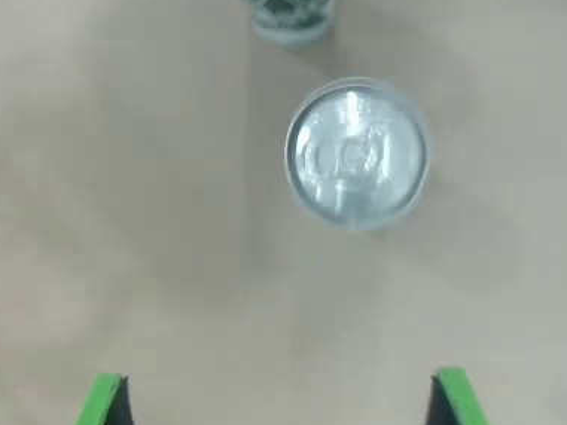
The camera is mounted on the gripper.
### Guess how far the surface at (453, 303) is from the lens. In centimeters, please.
32.4 cm

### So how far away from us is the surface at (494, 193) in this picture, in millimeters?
316 mm

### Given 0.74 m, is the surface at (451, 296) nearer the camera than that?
yes

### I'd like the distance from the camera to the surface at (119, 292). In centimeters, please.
33.7 cm

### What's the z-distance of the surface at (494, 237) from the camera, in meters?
0.319 m

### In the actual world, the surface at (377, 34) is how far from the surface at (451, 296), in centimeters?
16.6 cm

